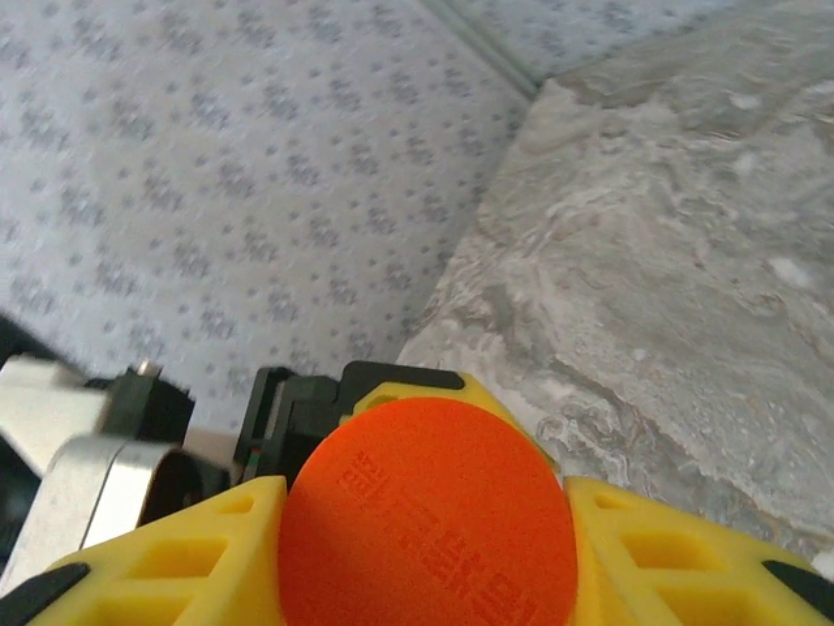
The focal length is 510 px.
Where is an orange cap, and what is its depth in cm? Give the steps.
Location: (426, 515)
Edge pixels: (283, 511), (568, 511)
Apparent span = 568 - 283 = 285 px
Physical span ≈ 4.3 cm
Depth = focal length * physical span / apparent span = 510 * 4.3 / 285 = 7.7 cm
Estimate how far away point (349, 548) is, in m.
0.076
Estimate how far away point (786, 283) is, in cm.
33.2
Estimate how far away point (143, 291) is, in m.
0.625
